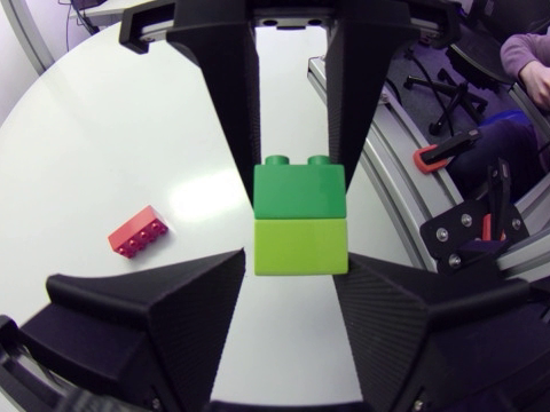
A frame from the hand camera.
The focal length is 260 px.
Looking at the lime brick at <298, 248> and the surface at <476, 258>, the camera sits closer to the lime brick at <298, 248>.
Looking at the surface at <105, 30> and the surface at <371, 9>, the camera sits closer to the surface at <371, 9>.
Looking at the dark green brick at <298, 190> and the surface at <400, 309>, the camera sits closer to the surface at <400, 309>.
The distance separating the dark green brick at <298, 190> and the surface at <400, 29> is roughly 7 cm.
